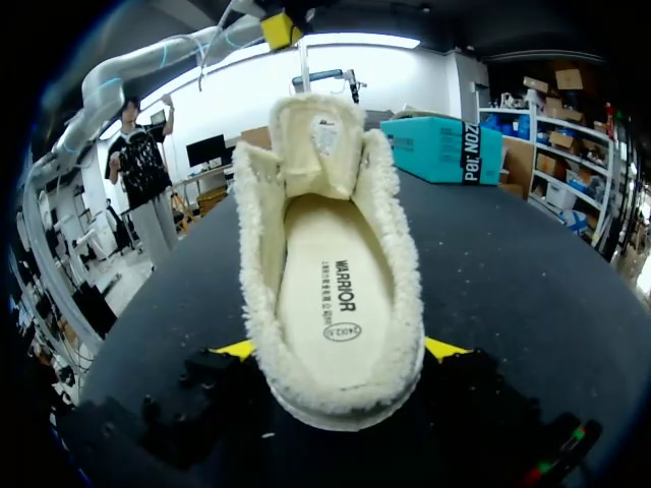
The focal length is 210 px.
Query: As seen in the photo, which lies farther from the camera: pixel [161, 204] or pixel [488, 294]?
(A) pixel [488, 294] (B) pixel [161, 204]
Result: (B) pixel [161, 204]
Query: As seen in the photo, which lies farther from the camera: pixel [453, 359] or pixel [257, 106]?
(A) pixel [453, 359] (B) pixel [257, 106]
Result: (B) pixel [257, 106]
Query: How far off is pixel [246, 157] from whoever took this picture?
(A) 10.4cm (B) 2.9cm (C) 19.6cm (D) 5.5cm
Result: (A) 10.4cm
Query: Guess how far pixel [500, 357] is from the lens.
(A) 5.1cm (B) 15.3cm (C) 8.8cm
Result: (C) 8.8cm
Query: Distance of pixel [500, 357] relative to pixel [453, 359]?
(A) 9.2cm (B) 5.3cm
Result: (B) 5.3cm
